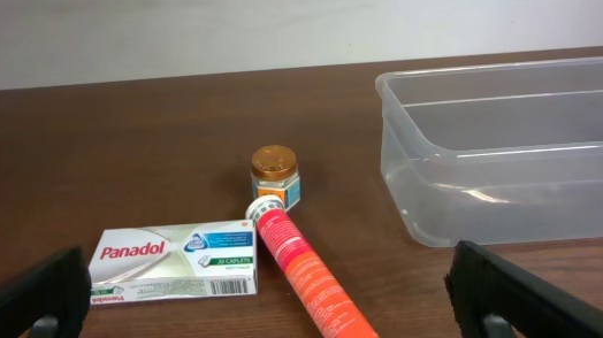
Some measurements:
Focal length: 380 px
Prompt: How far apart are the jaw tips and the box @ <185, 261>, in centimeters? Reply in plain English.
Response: From the end effector fingertips to the box @ <185, 261> it is 19.0 cm.

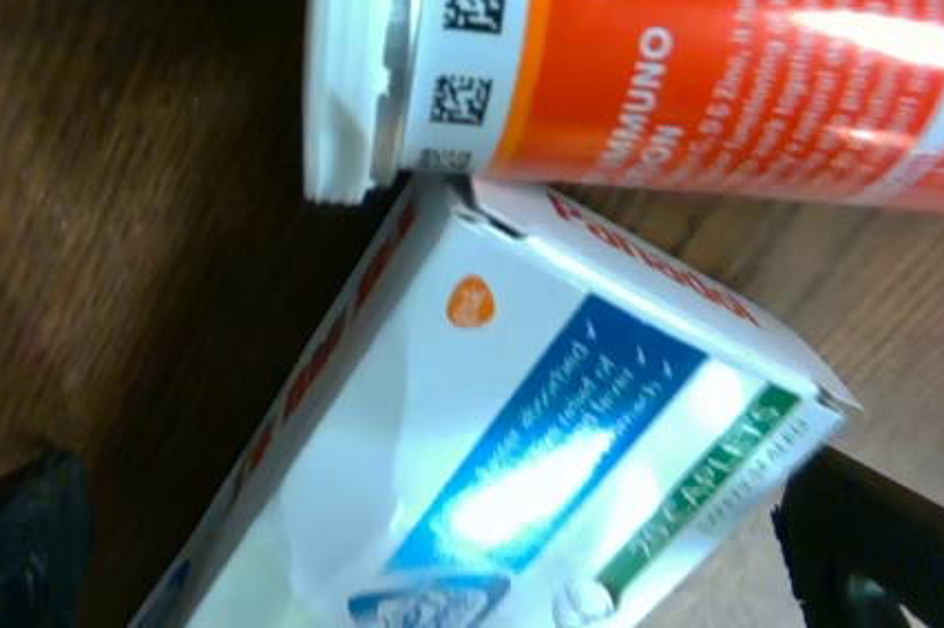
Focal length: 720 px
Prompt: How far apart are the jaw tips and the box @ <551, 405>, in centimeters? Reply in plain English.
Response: From the end effector fingertips to the box @ <551, 405> it is 3.1 cm.

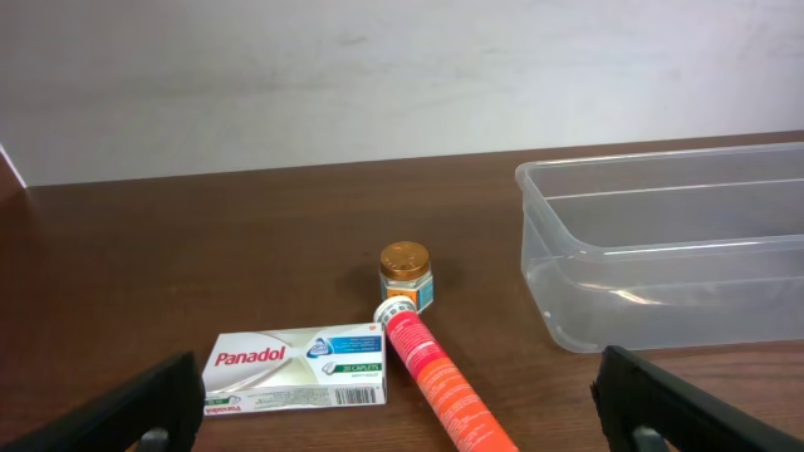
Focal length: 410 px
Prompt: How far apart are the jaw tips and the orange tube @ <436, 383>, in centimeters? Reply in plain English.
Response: From the end effector fingertips to the orange tube @ <436, 383> it is 17.0 cm.

